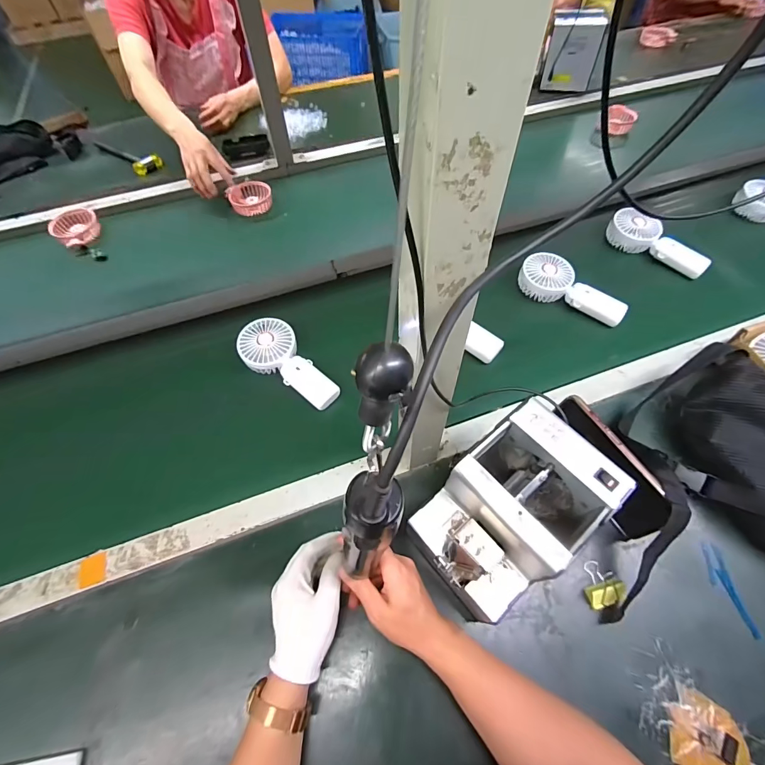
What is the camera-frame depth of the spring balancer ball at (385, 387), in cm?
14.5
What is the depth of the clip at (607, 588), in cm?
43.6
